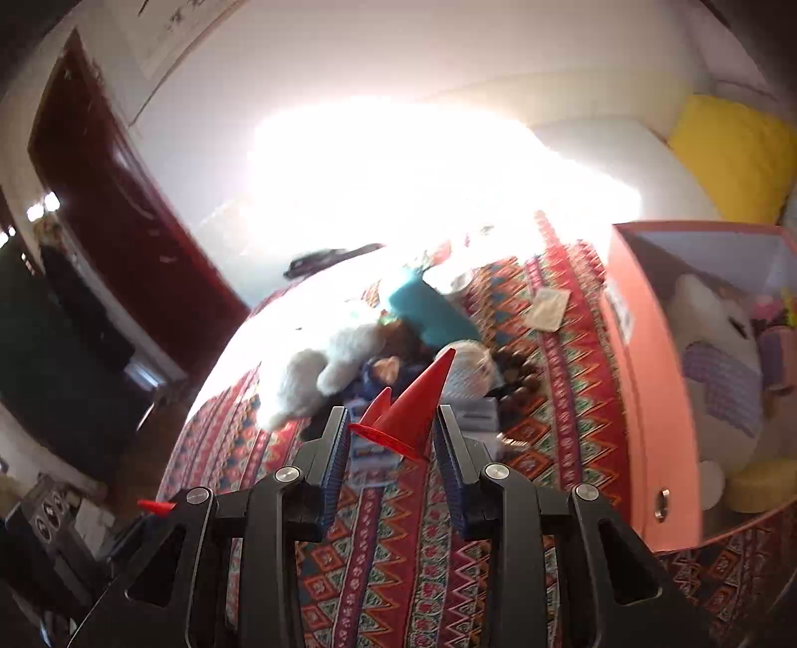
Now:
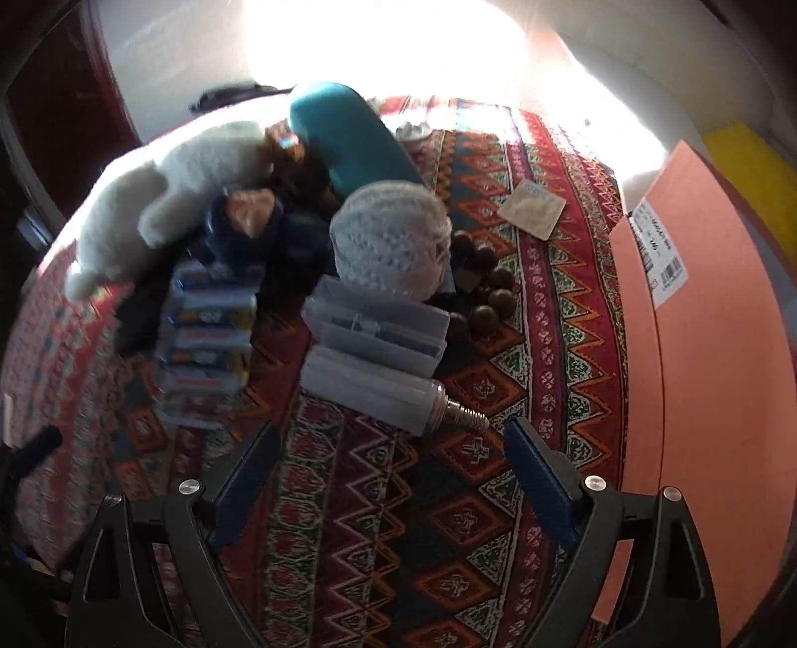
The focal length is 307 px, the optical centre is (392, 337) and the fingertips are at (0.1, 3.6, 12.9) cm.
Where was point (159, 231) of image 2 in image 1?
[333, 386]
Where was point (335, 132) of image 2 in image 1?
[417, 315]
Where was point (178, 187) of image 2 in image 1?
[335, 360]
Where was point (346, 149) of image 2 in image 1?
[428, 321]
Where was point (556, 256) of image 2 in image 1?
[565, 338]
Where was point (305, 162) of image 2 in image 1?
[404, 332]
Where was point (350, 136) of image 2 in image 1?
[428, 312]
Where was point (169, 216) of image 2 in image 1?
[336, 377]
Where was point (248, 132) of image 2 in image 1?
[365, 320]
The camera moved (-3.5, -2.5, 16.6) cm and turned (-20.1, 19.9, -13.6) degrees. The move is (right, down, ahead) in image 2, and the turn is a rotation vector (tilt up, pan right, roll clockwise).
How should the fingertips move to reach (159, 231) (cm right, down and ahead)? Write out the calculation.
Match in image 1: (333, 386)
Lens distortion: too large to triangulate
Estimated depth ≈ 15.6 cm
Right of the camera ≈ -16.0 cm
Down from the camera ≈ -7.4 cm
From the fingertips = (right, down, depth) − fingertips = (-16.0, -7.4, 15.6) − (0.1, 3.6, 12.9) = (-16.1, -11.0, 2.7) cm
Between the fingers? no
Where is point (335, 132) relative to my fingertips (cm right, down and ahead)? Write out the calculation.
Match in image 1: (417, 315)
Lens distortion: too large to triangulate
Estimated depth ≈ 17.0 cm
Right of the camera ≈ -3.8 cm
Down from the camera ≈ -13.8 cm
From the fingertips = (right, down, depth) − fingertips = (-3.8, -13.8, 17.0) − (0.1, 3.6, 12.9) = (-3.9, -17.4, 4.1) cm
Between the fingers? no
